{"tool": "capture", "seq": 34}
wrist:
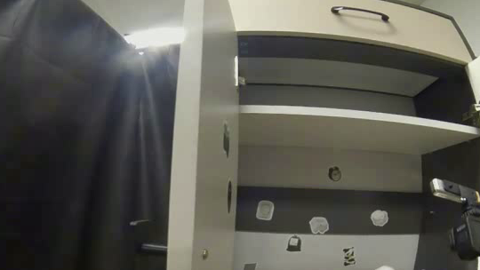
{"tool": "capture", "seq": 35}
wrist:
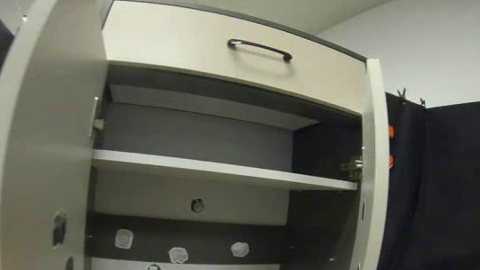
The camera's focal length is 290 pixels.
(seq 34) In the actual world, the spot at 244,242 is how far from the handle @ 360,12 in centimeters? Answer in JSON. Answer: {"answer_cm": 62.1}
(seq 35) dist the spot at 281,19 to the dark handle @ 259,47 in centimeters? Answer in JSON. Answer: {"answer_cm": 190.7}
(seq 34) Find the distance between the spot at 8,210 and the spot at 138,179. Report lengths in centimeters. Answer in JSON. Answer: {"answer_cm": 55.1}
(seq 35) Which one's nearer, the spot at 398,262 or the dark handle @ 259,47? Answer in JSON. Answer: {"answer": "dark handle @ 259,47"}
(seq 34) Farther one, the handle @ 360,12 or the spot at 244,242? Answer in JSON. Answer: {"answer": "spot at 244,242"}
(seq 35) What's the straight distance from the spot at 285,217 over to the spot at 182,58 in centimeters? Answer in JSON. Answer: {"answer_cm": 51.8}
